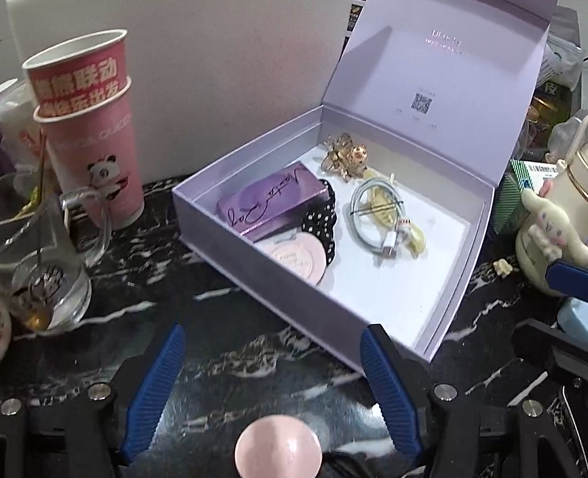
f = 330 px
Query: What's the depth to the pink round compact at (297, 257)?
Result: About 9.8 in.
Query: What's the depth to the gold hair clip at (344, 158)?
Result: About 13.6 in.
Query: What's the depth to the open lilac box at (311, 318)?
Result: About 8.5 in.
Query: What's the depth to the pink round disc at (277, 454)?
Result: About 6.1 in.
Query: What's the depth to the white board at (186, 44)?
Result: About 9.6 in.
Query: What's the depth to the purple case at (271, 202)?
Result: About 11.0 in.
